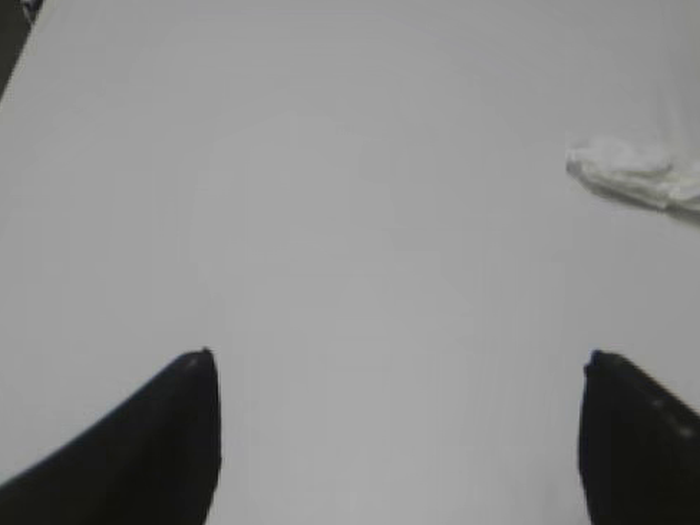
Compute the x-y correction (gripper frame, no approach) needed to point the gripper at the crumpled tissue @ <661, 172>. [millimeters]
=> right: 159 millimeters, then down: 48 millimeters
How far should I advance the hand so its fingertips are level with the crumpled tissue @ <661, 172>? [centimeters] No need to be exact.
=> 30 centimeters
